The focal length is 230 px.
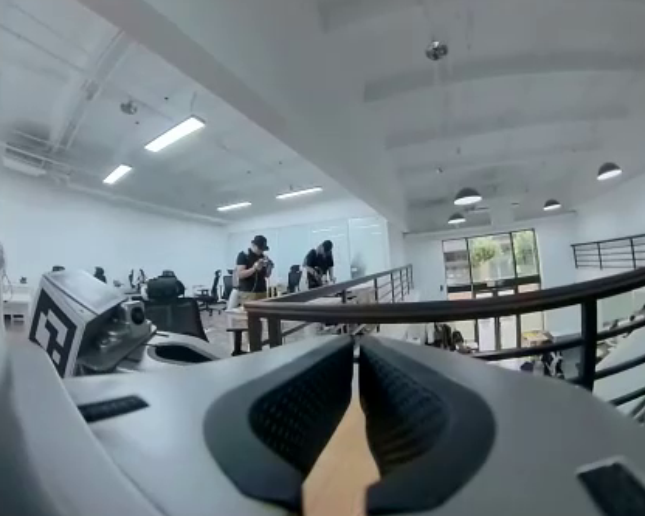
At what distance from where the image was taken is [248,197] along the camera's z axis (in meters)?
7.390

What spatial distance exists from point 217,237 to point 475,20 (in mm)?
8538

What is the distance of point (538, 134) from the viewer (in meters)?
3.472

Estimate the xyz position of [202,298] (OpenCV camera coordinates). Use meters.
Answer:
(-3.501, 1.238, 6.745)

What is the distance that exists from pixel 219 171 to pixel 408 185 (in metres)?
5.430

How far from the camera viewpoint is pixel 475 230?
6588 millimetres

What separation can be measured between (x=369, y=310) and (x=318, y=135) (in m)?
1.678

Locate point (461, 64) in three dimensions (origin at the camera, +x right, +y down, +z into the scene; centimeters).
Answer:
(196.0, -278.1, 229.6)

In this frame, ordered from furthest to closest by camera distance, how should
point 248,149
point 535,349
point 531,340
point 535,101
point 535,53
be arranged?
point 531,340
point 248,149
point 535,101
point 535,53
point 535,349

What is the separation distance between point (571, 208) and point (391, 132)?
635.0cm

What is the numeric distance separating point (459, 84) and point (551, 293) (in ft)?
12.178

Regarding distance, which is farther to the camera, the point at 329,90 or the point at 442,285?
the point at 442,285

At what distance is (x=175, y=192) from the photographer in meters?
6.389

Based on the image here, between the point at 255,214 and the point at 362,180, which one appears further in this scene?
the point at 255,214

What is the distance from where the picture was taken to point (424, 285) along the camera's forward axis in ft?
23.571

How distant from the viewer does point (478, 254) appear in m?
6.588

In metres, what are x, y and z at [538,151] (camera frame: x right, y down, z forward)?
(5.484, -2.548, 4.028)

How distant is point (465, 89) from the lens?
108.44 inches

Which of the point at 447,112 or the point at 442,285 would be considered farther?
the point at 442,285

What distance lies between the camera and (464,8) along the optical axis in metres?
1.406

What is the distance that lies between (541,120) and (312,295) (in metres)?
5.654

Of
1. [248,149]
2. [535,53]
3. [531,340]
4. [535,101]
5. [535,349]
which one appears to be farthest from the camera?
[531,340]

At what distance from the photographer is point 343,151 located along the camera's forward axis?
2.550 metres
